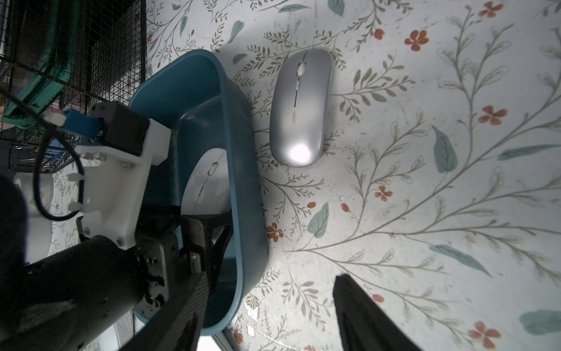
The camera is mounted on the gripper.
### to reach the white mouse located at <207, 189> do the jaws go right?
no

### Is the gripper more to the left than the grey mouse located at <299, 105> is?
yes

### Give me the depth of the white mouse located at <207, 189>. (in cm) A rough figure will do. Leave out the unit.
19

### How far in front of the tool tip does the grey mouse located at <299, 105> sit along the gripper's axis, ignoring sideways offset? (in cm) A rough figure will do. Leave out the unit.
13

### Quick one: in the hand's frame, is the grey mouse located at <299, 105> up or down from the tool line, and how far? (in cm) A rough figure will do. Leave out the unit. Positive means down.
-6

